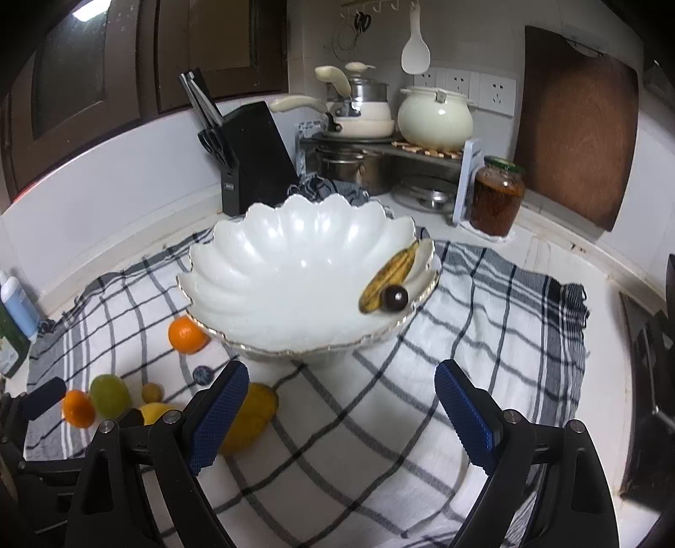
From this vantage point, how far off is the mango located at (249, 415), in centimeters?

17.2 cm.

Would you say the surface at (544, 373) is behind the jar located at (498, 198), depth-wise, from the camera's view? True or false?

False.

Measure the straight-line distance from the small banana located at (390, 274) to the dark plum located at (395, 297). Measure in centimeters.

3.5 cm.

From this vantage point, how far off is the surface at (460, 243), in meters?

0.379 m.

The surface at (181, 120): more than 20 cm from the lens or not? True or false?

True.

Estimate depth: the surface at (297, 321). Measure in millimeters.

279 mm.

